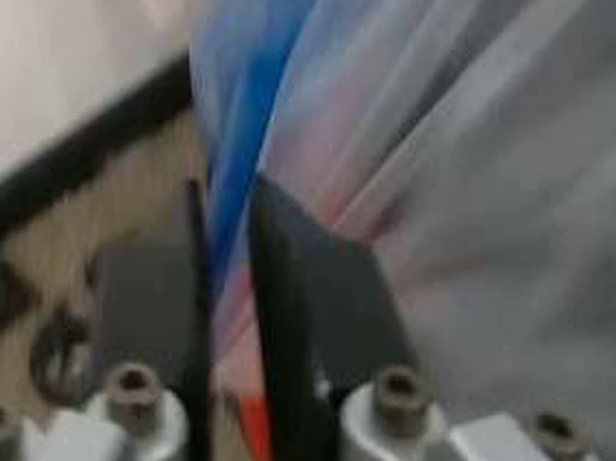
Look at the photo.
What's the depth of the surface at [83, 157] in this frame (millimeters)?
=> 501 millimeters
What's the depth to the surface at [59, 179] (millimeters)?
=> 499 millimeters
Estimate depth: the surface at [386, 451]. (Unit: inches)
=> 3.5 inches
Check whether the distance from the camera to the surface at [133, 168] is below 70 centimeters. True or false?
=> True
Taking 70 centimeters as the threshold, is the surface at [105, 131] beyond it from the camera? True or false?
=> False
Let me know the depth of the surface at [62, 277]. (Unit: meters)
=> 0.525 meters
